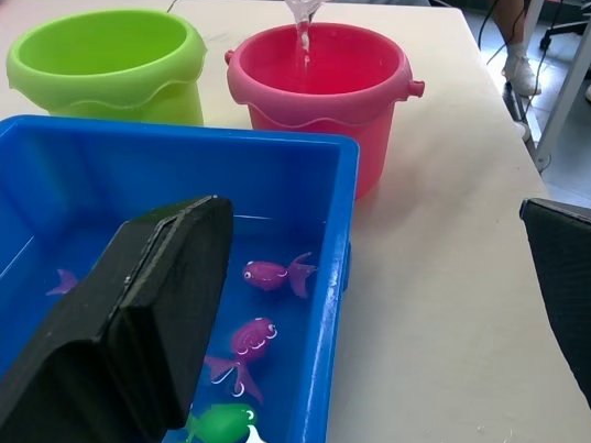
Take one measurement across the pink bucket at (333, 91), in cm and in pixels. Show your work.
Actual size ≈ 11.4 cm
Edge pixels: (254, 35), (390, 132)
Size in pixels = sqrt((390 - 254)^2 + (132 - 35)^2) = 167 px
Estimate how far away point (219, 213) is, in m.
0.09
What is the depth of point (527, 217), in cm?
9.8
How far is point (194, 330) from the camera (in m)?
0.07
